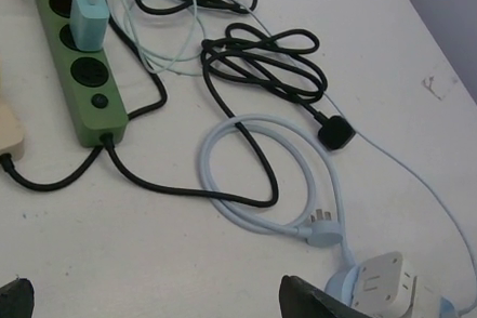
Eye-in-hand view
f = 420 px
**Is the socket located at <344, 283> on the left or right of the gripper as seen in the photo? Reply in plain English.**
In this image, the socket located at <344, 283> sits on the gripper's right.

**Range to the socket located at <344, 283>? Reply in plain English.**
The estimated depth of the socket located at <344, 283> from the camera is 16.9 inches.

